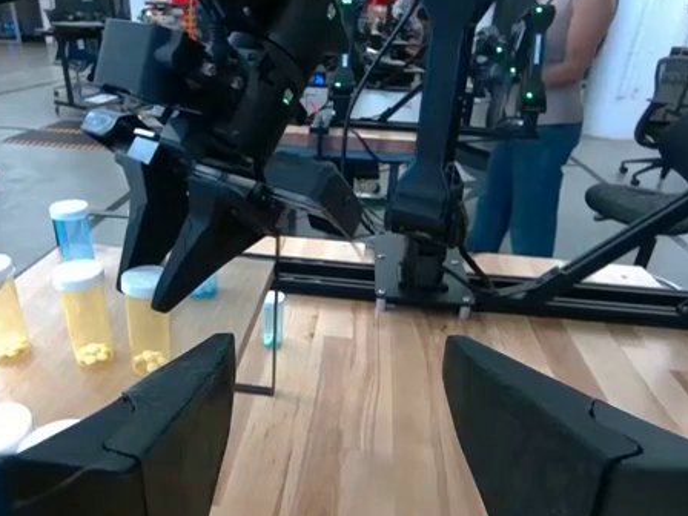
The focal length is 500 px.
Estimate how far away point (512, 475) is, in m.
0.080
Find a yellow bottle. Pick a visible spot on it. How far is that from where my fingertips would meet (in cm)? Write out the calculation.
Where the fingertips would meet: pixel (350, 360), depth ≈ 11.0 cm
Yellow bottle: pixel (143, 324), depth ≈ 28.2 cm
Forward = object depth − fingertip depth = 28.2 − 11.0 = 17.2 cm
Right of the fingertips ≈ -10.1 cm
Down from the fingertips ≈ 1.0 cm
Straight-line distance = √(forward² + right² + down²) = √(17.2² + (-10.1)² + 1.0²) = 20.0 cm
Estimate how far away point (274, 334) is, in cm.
54.9
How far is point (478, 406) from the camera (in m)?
0.091
